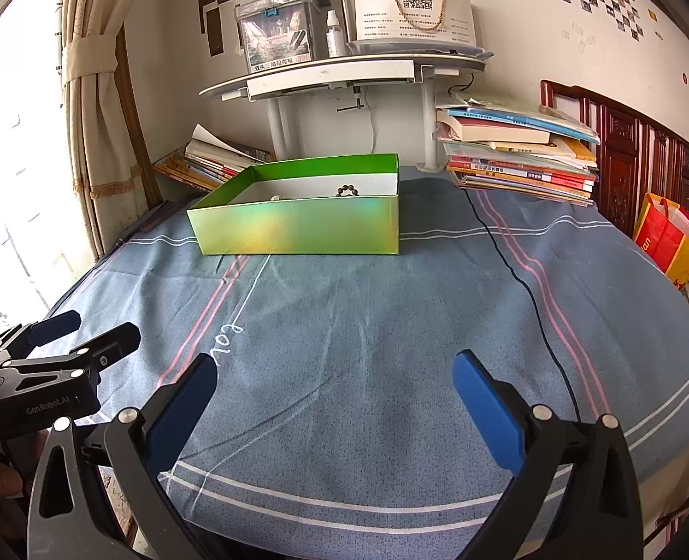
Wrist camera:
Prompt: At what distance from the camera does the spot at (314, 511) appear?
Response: 123 mm.

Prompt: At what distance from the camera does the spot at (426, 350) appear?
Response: 213 mm.

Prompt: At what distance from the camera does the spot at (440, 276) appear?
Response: 285 mm.

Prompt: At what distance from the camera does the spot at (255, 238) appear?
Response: 341 mm.

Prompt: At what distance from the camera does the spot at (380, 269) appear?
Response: 304 mm.

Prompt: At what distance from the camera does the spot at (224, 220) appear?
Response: 330 mm.

